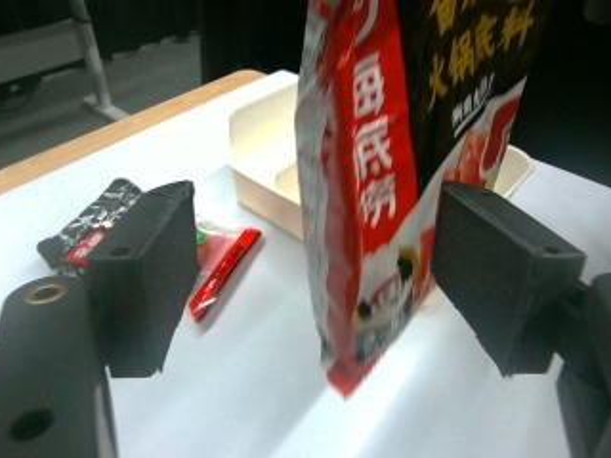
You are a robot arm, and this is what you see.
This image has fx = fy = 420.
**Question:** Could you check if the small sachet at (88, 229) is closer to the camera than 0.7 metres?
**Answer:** yes

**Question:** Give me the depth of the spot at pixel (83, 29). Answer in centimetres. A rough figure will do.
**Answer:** 156

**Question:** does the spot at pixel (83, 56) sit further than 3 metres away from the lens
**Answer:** no

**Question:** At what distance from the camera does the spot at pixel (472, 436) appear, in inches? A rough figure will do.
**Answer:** 10

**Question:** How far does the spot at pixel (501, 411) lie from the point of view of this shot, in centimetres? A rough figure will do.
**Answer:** 28

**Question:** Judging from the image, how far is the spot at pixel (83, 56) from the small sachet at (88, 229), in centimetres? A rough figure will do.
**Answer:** 165

